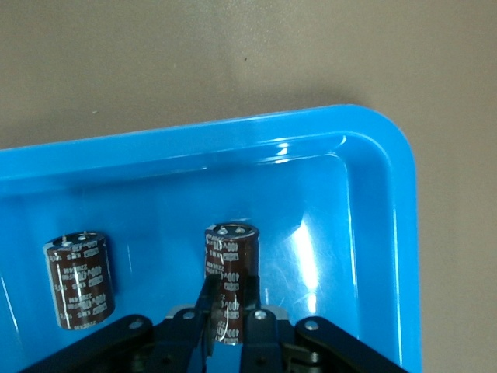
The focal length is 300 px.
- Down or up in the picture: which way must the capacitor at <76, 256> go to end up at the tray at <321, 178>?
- Up
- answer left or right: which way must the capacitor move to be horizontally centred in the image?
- Right
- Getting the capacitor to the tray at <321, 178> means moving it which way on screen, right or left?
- Right
